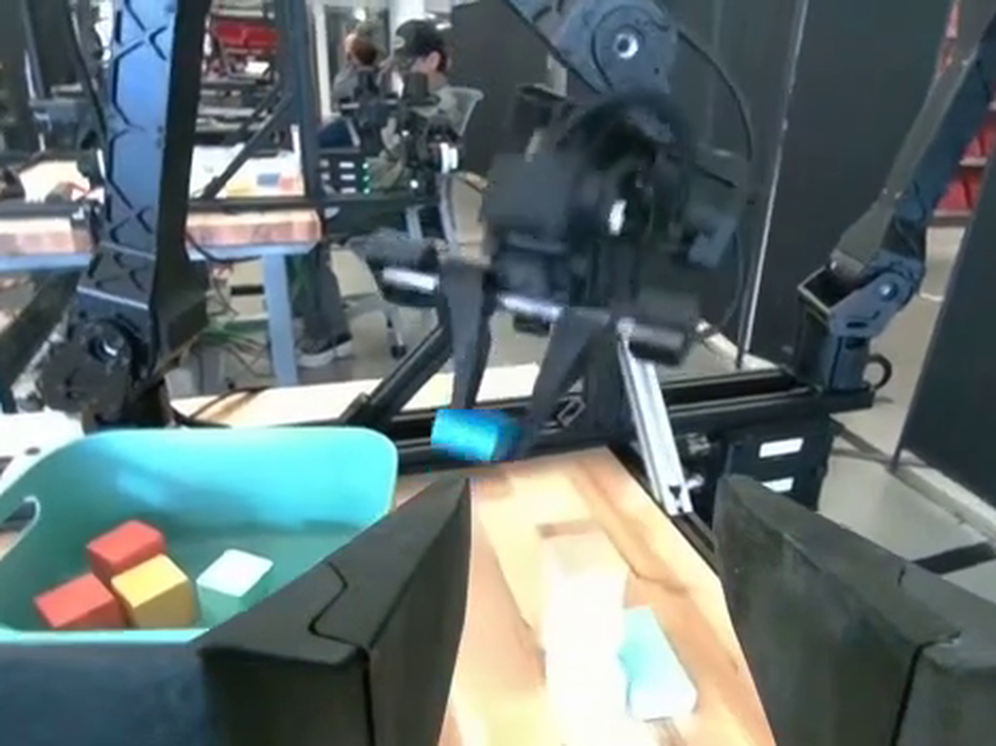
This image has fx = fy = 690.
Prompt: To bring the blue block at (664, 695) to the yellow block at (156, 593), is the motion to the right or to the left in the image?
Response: Left.

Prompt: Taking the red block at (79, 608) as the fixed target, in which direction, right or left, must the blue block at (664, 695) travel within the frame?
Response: Left.

